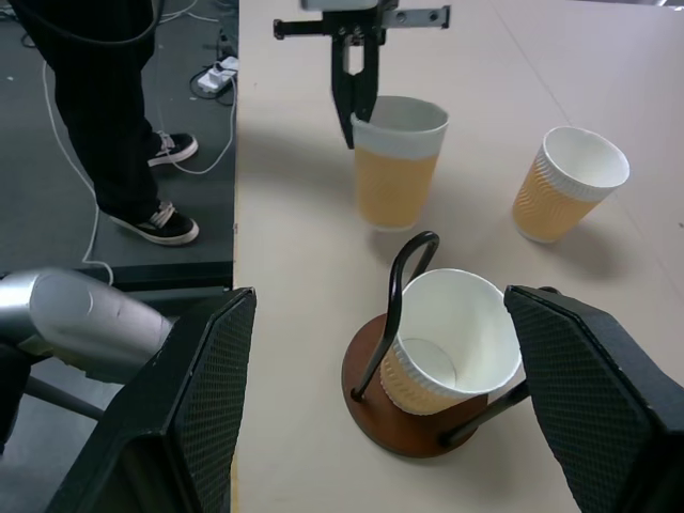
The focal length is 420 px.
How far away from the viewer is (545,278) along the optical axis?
0.380m

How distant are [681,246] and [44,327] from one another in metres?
0.628

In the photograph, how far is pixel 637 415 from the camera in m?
0.060

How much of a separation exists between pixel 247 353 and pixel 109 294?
16.81 inches

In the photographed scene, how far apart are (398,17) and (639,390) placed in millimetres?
269

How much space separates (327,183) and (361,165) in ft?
0.327

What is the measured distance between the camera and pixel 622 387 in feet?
0.211

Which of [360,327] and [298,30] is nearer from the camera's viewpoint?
[298,30]

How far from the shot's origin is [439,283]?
258 millimetres

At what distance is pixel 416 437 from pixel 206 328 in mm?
243

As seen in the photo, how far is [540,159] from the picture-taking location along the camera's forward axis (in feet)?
1.163

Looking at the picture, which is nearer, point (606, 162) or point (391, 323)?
point (391, 323)

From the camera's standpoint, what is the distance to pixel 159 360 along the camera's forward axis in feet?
0.228

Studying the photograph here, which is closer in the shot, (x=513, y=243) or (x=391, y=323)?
(x=391, y=323)

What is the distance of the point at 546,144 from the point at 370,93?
0.574 feet

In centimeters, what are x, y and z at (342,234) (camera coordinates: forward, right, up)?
(37.9, 0.6, 2.1)

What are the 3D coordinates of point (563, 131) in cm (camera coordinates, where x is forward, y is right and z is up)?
(36.6, 20.1, 11.1)

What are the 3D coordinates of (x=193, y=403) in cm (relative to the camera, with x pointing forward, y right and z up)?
(6.5, -2.2, -2.2)

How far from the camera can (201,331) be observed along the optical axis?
76mm

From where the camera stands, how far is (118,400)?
0.207ft

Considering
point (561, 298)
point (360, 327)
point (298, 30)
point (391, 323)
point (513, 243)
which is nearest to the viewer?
point (561, 298)

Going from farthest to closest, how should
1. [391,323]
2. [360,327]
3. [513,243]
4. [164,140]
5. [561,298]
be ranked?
[164,140] > [513,243] > [360,327] > [391,323] > [561,298]

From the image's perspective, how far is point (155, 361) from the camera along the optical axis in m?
0.070
